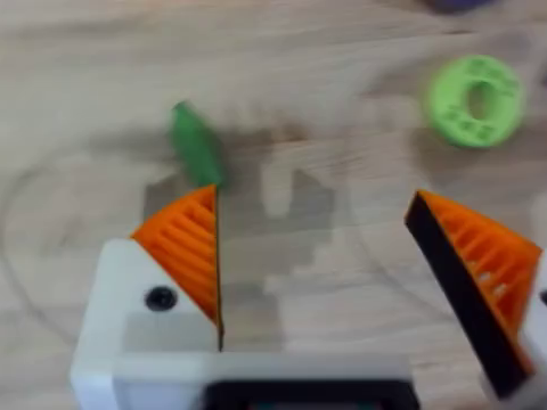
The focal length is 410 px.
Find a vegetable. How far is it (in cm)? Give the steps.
Location: (195, 144)
Opposite edges: (176, 105), (215, 183)
Span in the image = √((215 − 176)² + (183 − 105)²) = 87 px
True span ≈ 8.9 cm
Distance from the camera = focal length × true span ÷ span in the image = 410 × 8.9 ÷ 87 = 41.9 cm
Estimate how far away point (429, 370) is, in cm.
43.2
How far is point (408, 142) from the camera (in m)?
0.438
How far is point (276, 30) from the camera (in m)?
0.435
